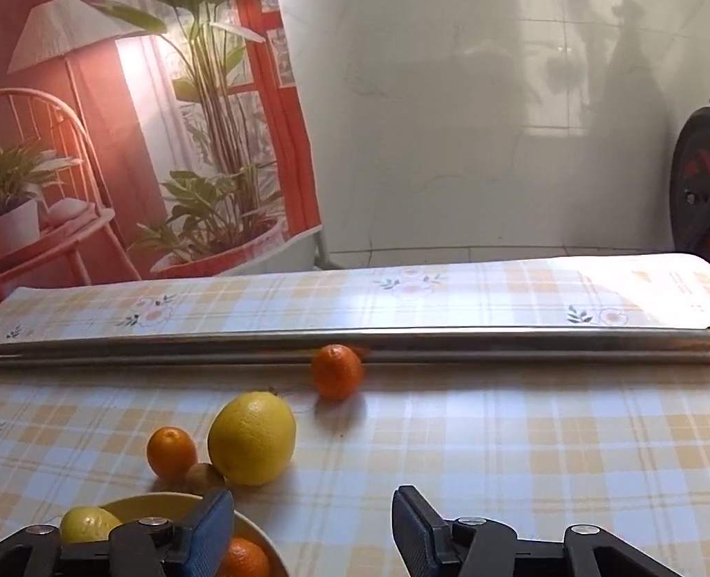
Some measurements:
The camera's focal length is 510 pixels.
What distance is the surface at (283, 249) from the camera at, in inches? about 51.4 in
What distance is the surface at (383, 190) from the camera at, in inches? about 58.9 in
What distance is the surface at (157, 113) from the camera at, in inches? about 39.6 in
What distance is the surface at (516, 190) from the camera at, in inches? about 57.0 in
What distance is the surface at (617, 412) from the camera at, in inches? about 12.9 in
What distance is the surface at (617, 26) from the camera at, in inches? about 44.7 in
